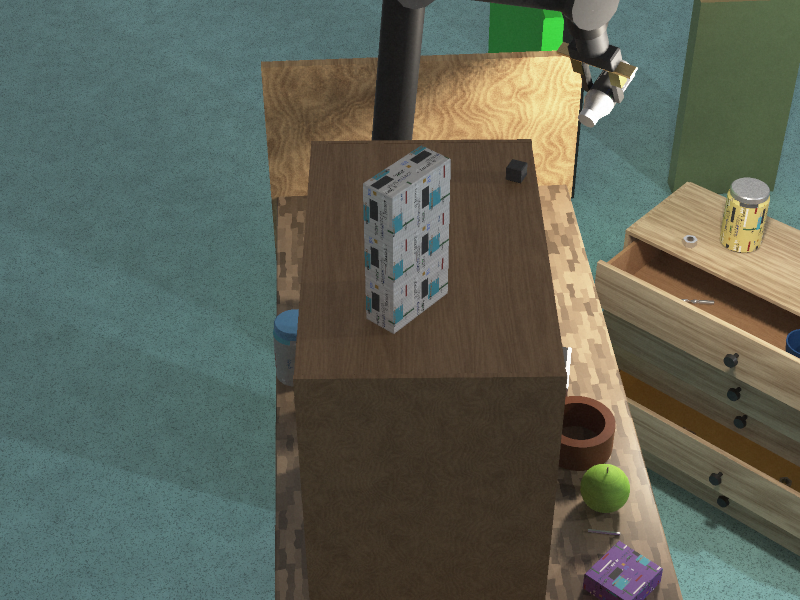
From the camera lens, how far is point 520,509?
1.443 metres

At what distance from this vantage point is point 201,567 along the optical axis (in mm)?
2936

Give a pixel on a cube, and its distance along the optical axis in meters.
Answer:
(516,171), 1.565 meters

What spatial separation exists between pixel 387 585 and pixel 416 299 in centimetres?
35.0

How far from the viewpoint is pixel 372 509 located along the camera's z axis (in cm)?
144.1

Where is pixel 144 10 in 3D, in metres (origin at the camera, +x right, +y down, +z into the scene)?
(-0.912, -1.033, 4.883)

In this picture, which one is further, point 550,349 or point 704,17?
point 704,17

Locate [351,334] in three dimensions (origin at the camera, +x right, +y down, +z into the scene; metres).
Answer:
(-0.049, 0.035, 1.371)

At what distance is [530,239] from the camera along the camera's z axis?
1.492m

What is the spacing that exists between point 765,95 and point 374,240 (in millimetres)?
2726

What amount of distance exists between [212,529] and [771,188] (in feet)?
6.457

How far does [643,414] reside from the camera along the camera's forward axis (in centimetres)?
296.4

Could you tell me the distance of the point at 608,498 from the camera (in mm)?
1858

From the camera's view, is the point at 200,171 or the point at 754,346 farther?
the point at 200,171

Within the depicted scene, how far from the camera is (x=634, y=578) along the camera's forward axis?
177.3 centimetres

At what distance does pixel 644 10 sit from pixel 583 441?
3233 mm

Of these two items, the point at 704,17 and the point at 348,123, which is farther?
the point at 704,17

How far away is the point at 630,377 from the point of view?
123.95 inches
